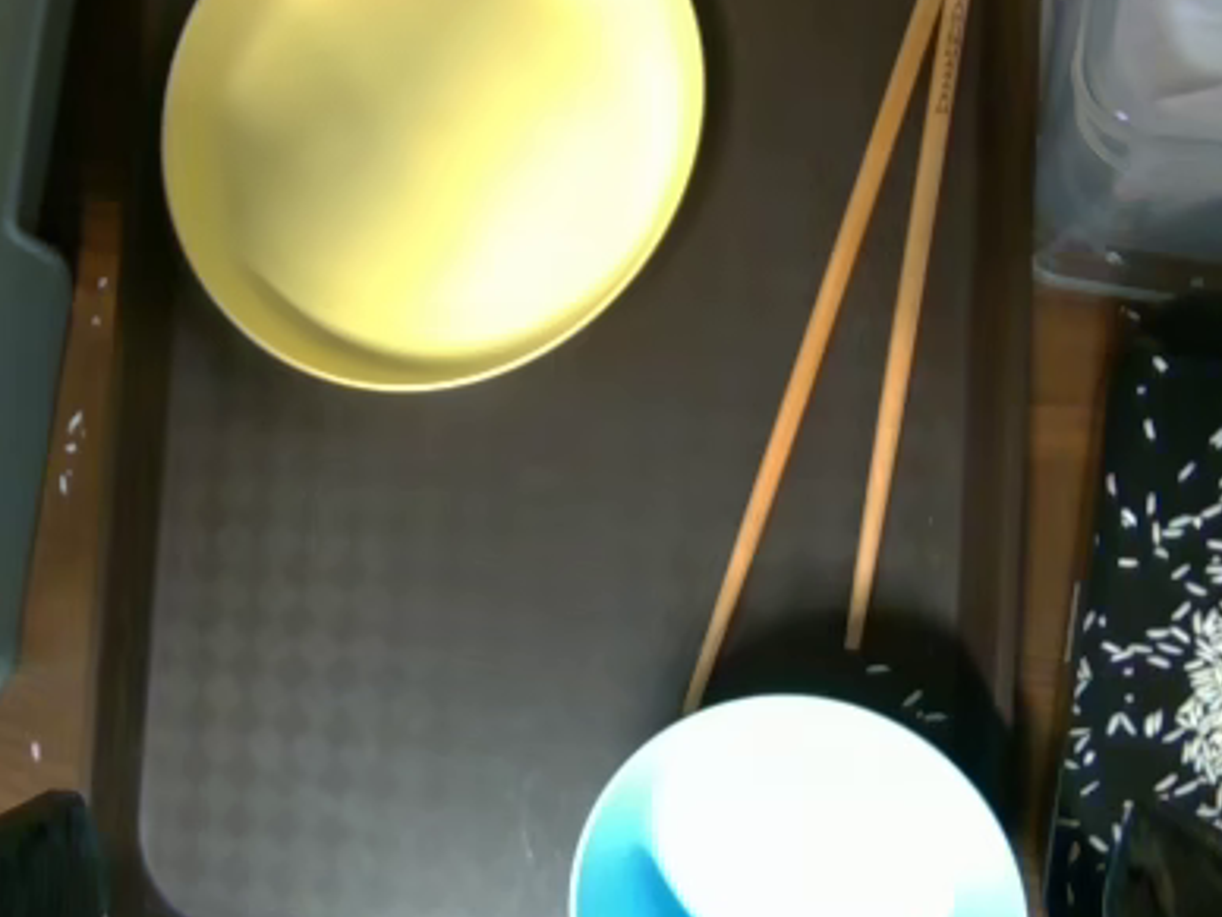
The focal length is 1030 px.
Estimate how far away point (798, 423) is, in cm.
32.1
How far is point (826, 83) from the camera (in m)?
0.326
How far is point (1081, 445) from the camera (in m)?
0.308
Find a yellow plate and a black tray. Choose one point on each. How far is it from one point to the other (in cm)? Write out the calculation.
Yellow plate: pixel (429, 127), depth ≈ 34.8 cm
Black tray: pixel (417, 568), depth ≈ 34.4 cm
Gap across the image ≈ 15.0 cm
Depth gap = 34.8 - 34.4 = 0.4 cm
Distance = √(gap across the image² + depth gap²) = √(15.0² + 0.4²) = 15.0 cm
